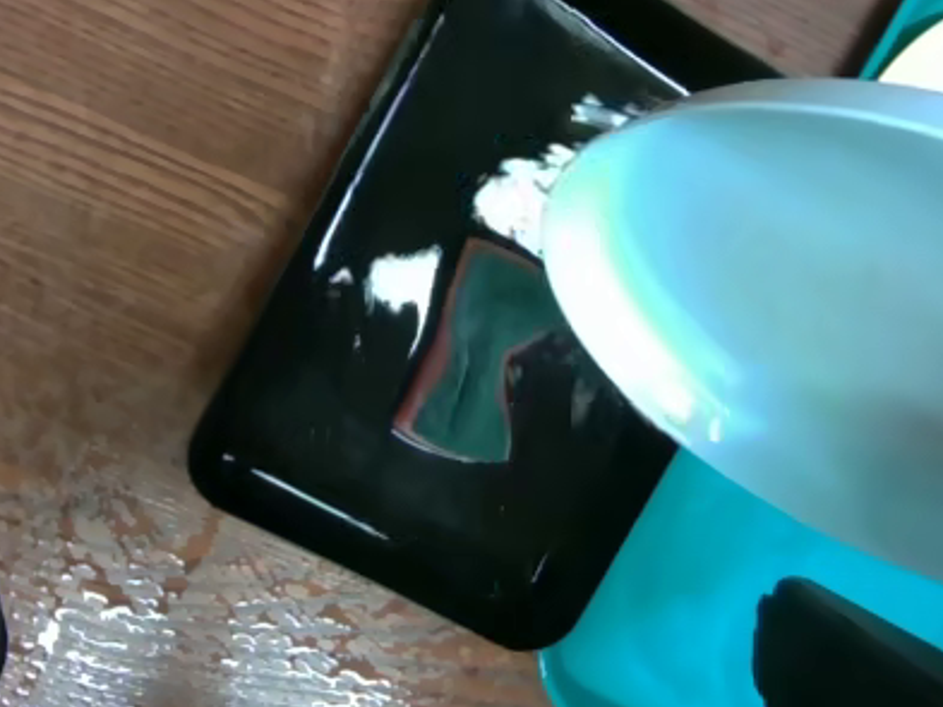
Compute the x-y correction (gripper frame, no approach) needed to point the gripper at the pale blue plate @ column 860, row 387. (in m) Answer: The sideways and vertical offset from the gripper's axis to the pale blue plate @ column 860, row 387 is 0.144 metres right and 0.043 metres down.
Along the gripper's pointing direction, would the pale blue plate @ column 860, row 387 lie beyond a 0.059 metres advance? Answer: yes
